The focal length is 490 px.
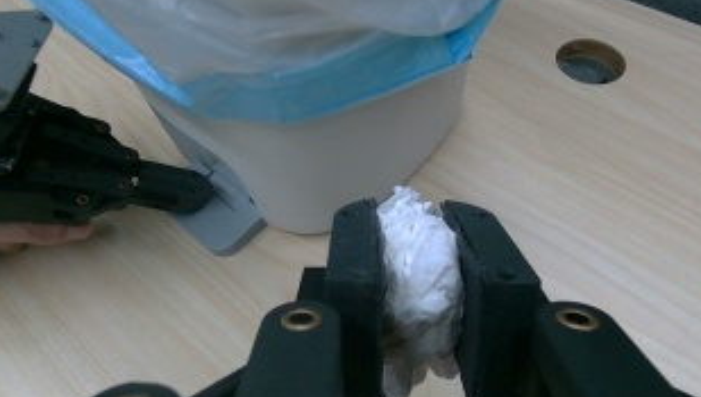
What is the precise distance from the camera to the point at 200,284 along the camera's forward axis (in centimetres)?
29.0

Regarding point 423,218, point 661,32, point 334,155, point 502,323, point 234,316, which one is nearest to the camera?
point 502,323

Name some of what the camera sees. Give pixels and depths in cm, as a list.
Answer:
- blue-edged liner (318, 91): 18.8 cm
- crumpled white tissue wad (420, 277): 8.8 cm

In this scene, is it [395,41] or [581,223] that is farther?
[581,223]

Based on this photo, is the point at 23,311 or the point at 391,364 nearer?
the point at 391,364

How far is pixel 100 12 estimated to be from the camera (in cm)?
15.1

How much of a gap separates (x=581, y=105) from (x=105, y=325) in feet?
1.10

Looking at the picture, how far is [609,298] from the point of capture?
0.26m

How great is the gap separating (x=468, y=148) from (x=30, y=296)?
0.29 m

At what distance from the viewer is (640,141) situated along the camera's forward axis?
0.32 metres

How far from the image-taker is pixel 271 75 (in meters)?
0.17

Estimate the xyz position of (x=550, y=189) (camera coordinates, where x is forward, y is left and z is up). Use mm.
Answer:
(305, -125, 6)

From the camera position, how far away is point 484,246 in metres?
0.09

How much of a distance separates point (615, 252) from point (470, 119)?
12.8cm

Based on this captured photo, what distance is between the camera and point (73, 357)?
273mm

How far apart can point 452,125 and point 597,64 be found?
0.491ft

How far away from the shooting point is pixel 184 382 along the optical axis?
25.9cm

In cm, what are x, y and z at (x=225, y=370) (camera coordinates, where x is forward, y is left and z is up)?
(26.1, 6.6, -9.1)
